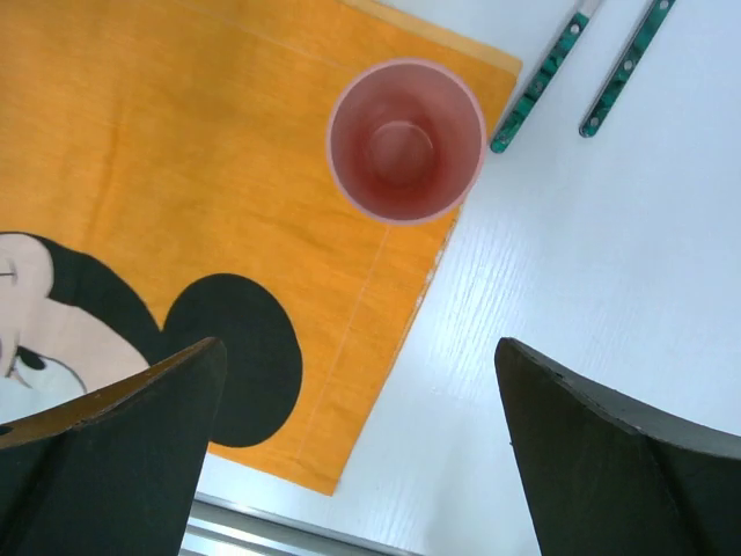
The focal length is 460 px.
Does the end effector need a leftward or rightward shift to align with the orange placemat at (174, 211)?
Left
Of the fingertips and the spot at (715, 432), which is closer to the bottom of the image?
The spot at (715, 432)
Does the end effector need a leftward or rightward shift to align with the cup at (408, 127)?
Right
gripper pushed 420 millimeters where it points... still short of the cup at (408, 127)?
No
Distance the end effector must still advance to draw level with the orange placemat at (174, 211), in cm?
Approx. 21.2 centimeters
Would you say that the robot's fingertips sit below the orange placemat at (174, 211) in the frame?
Yes
